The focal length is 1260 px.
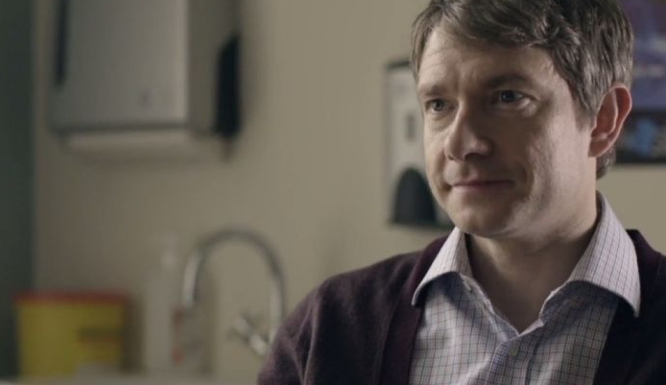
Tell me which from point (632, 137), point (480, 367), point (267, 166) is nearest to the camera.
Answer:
point (480, 367)

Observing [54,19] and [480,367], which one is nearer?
[480,367]

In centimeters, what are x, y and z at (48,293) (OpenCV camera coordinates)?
(-53, 19, 235)

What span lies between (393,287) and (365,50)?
2.64ft

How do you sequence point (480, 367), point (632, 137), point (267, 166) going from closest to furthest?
point (480, 367), point (632, 137), point (267, 166)

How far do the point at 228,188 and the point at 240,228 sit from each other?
0.08m

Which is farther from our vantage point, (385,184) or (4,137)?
(4,137)

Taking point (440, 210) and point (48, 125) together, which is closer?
point (440, 210)

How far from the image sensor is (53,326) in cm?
230

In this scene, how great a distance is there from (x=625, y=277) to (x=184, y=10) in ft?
3.90

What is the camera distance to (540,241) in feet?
3.99

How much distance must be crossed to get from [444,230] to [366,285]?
588 millimetres

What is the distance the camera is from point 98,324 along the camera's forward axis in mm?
2317

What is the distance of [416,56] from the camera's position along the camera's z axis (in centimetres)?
125

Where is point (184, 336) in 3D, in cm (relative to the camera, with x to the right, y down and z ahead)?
(-26, 26, 223)

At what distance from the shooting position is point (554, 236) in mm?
1218

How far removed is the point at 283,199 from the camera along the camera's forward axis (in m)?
2.18

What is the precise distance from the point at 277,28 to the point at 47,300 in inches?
25.8

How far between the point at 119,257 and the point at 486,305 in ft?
4.28

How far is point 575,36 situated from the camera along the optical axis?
3.84 ft

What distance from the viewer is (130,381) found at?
2211 millimetres

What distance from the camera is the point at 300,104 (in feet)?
7.05

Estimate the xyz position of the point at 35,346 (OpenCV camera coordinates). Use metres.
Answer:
(-0.55, 0.28, 2.32)
